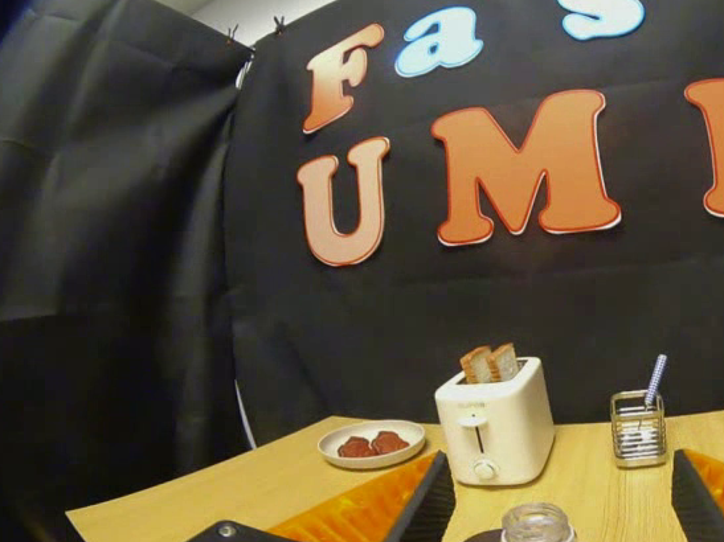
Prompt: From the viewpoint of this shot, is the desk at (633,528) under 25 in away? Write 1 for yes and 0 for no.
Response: 1

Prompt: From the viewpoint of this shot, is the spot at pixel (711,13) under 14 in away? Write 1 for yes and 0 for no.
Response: 0

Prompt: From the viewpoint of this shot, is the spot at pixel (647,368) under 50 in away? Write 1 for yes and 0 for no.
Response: 1

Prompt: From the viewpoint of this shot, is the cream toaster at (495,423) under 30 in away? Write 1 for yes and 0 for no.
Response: 1

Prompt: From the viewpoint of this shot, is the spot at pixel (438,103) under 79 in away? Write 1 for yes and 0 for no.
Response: 1

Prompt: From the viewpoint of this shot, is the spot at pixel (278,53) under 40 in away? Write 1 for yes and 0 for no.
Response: 0

